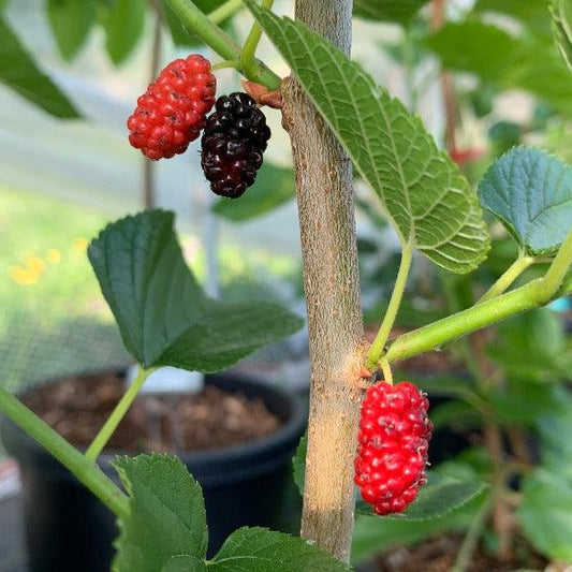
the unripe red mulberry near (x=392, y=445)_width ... 0.5in.
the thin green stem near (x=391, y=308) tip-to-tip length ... 0.9in.
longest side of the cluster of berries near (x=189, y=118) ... 1.0in.
